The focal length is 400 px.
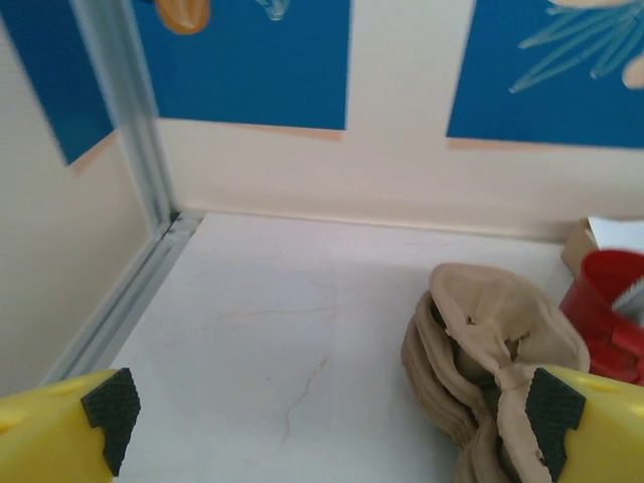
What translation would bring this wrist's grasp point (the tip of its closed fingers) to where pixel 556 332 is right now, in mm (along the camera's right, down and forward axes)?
(169, 32, 192)

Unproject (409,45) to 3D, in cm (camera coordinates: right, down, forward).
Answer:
(9.5, -21.4, 43.1)

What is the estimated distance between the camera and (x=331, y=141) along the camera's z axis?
1.682 ft

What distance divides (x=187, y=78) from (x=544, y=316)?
1.514ft

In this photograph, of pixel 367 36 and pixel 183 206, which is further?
pixel 183 206

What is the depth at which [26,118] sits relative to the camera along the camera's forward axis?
36.0cm

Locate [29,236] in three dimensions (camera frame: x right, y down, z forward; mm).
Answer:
(-281, -4, 376)

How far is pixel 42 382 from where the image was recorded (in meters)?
0.400

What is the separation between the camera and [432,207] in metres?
0.554

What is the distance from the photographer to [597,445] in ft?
0.232

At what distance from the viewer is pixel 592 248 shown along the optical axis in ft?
1.464

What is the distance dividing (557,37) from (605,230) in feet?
0.739

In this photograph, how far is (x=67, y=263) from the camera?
0.429m

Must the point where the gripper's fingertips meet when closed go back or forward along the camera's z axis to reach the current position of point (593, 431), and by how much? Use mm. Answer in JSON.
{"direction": "back", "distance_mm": 22}

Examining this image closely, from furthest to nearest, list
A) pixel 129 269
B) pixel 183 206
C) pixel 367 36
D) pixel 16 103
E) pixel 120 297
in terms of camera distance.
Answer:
pixel 183 206 → pixel 129 269 → pixel 120 297 → pixel 367 36 → pixel 16 103

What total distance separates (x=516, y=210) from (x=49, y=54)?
22.49 inches

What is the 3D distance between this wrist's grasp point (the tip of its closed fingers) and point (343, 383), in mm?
289

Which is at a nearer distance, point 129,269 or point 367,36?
point 367,36

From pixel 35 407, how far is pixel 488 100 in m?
0.494

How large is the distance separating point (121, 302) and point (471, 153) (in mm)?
466

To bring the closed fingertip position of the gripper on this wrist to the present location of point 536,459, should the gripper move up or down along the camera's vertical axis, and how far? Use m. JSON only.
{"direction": "down", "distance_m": 0.074}

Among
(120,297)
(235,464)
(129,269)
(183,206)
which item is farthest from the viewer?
(183,206)

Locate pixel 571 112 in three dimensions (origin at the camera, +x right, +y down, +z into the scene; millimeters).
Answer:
(286, -148, 452)

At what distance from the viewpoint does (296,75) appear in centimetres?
46.6

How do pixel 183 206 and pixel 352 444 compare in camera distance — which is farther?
pixel 183 206

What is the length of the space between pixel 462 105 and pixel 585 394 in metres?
0.446

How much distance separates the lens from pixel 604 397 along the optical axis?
0.238 feet
